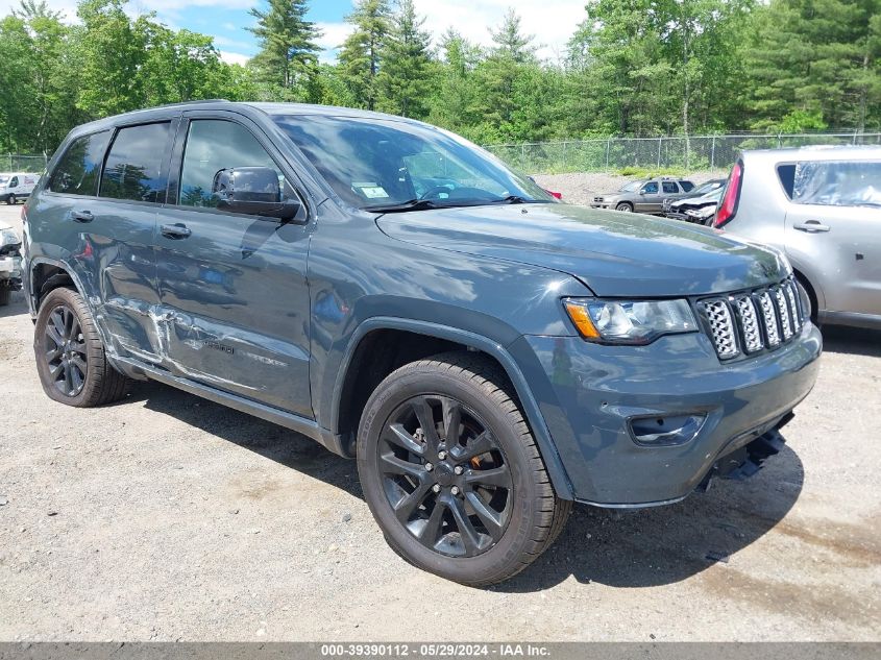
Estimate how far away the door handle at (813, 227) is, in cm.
624.2
